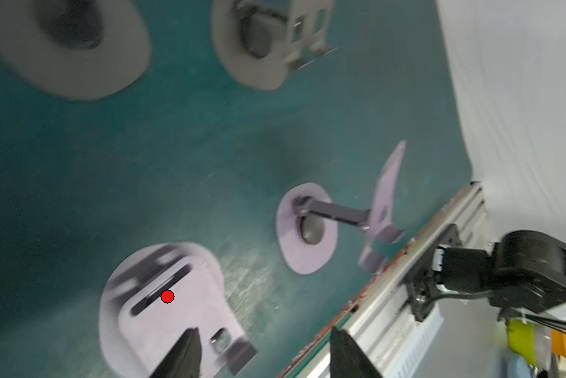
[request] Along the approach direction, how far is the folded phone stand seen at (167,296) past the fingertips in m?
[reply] I'd say 0.056 meters.
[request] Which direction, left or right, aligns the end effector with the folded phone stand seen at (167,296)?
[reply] Left, as far as I can tell.
